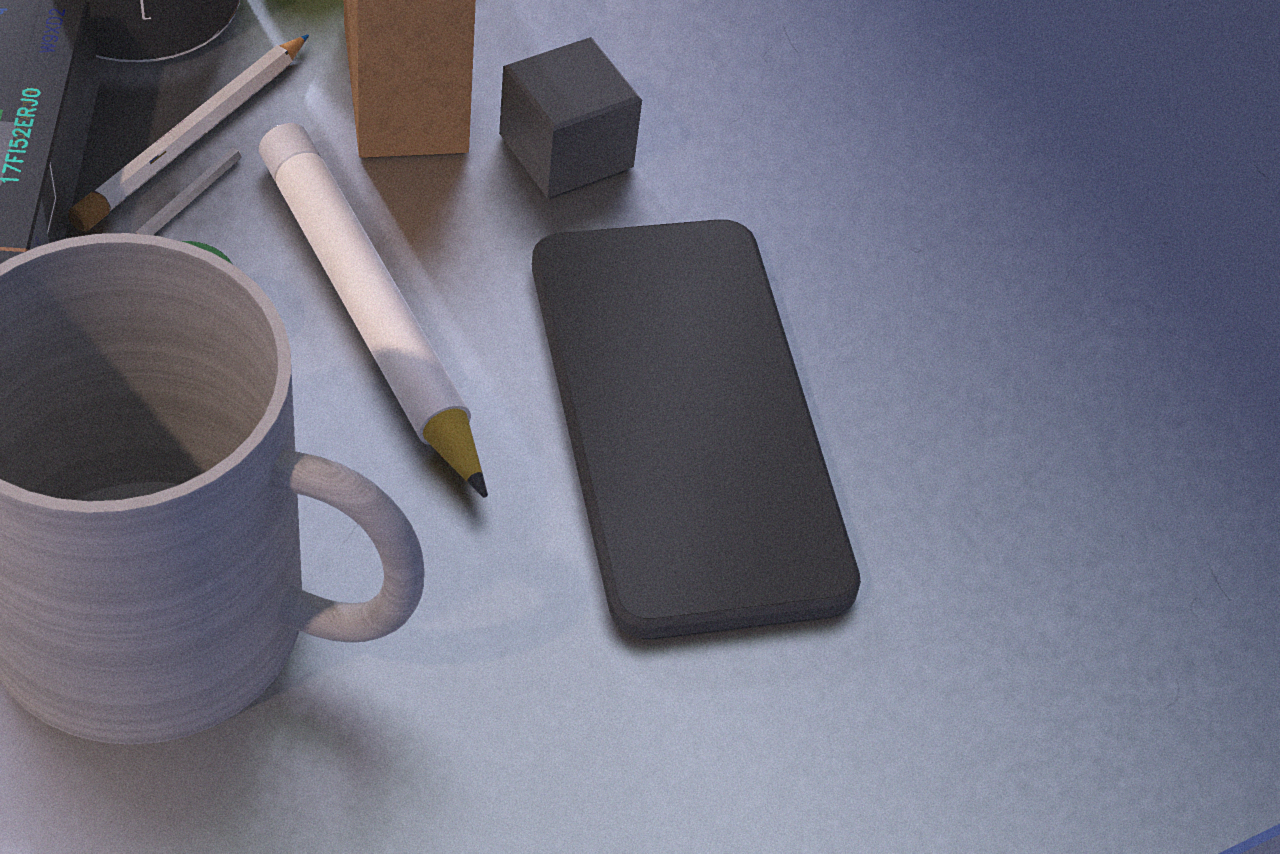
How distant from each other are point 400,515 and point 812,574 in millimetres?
136

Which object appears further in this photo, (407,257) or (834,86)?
(834,86)

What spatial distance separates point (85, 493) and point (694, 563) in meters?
0.167

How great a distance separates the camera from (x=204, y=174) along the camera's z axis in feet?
2.246

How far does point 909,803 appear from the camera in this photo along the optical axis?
1.889 feet

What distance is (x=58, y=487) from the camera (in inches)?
23.52

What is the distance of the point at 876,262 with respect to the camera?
69.3 cm

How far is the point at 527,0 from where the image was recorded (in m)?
0.754

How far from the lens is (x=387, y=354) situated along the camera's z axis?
635 mm

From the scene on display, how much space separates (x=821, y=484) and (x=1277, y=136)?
232mm

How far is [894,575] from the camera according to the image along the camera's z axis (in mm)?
620

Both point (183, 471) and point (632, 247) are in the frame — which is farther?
point (632, 247)

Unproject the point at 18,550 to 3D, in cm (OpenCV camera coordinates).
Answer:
(-14.1, 2.8, 50.4)

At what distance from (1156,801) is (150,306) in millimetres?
289

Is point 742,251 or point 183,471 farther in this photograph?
point 742,251

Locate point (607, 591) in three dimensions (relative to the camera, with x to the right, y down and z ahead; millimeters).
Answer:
(-9, 45, 602)

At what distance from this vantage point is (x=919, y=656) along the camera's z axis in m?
0.604

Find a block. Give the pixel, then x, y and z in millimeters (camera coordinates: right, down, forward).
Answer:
(569, 116), at (-21, -94, 676)
